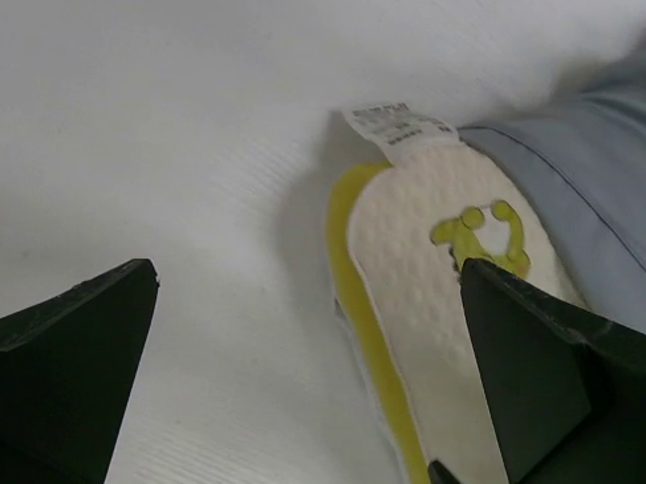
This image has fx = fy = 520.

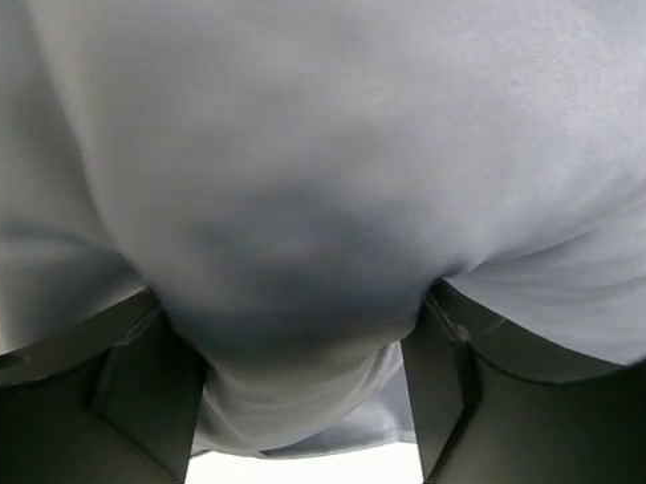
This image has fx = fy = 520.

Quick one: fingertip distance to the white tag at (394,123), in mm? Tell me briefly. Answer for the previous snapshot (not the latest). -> Estimated at 177 millimeters.
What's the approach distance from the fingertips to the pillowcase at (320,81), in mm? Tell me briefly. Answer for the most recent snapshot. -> Something like 15 millimeters.
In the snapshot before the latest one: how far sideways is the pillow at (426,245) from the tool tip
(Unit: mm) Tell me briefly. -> About 59 millimeters to the right.
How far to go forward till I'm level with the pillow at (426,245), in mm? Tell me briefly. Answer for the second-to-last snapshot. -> 70 millimeters in the pointing direction.
